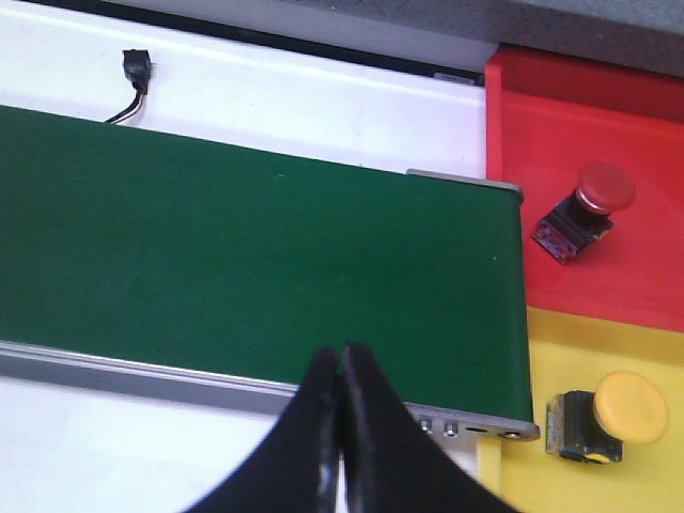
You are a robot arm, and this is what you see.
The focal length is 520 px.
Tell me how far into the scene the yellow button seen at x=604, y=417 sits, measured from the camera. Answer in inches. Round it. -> Looks like 11 in.
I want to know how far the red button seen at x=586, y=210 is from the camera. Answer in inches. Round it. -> About 14 in.
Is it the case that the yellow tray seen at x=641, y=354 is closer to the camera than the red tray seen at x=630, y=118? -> Yes.
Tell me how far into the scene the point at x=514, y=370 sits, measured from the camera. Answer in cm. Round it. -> Depth: 29 cm.
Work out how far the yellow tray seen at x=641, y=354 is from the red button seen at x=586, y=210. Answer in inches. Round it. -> approx 4 in
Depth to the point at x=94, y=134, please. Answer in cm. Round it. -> Somewhere near 33 cm.
